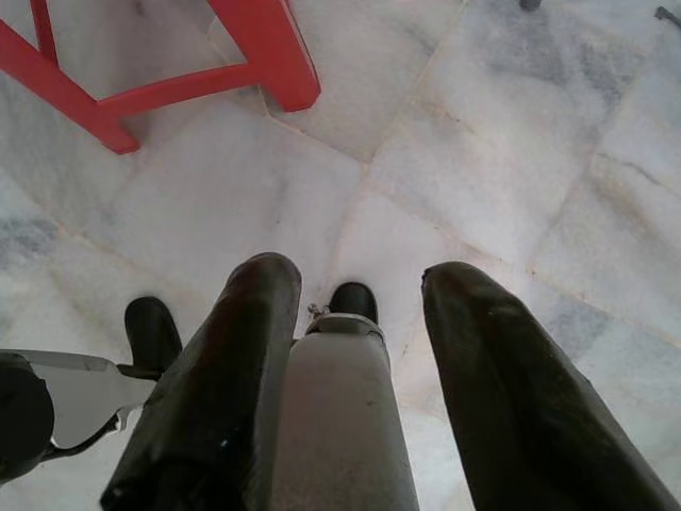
The spot at 121,328 lies at roughly 65.7 centimetres from the camera.
In this photo, of the spot at 162,101 and the spot at 402,78, the one closer to the camera is the spot at 162,101.
The spot at 635,212 sits 61.0 centimetres from the camera.
From the viewpoint of this photo, the spot at 519,81 is 62.1 centimetres away.
From the viewpoint of this photo, the spot at 498,51 is 62.3 centimetres away.
The image puts the spot at 618,306 at a depth of 61.1 centimetres.
